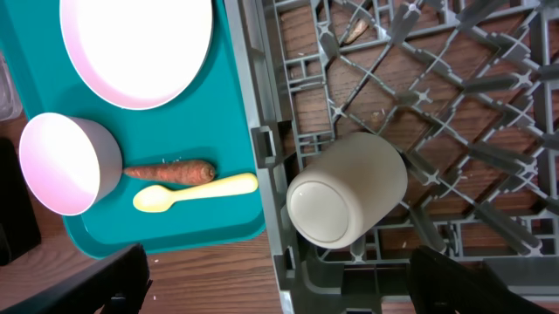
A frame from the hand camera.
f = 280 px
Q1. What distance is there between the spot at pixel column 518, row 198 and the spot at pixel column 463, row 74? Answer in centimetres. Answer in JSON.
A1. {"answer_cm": 11.9}

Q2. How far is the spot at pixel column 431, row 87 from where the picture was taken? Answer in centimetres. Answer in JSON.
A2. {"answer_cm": 25.0}

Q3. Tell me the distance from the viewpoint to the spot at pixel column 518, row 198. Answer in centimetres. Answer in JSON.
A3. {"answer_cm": 24.6}

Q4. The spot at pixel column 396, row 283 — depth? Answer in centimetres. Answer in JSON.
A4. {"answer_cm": 24.3}

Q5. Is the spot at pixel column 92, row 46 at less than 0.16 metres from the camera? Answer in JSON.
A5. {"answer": false}

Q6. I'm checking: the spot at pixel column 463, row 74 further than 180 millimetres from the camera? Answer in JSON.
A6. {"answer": true}

